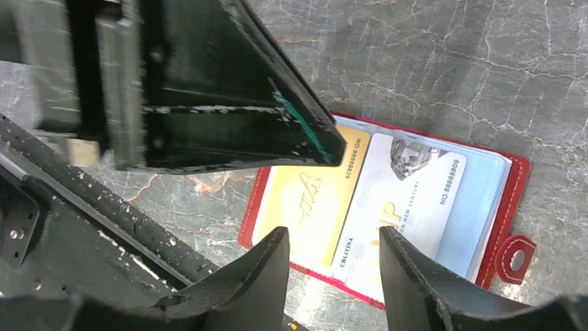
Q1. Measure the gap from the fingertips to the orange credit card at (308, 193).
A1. around 7.7 cm

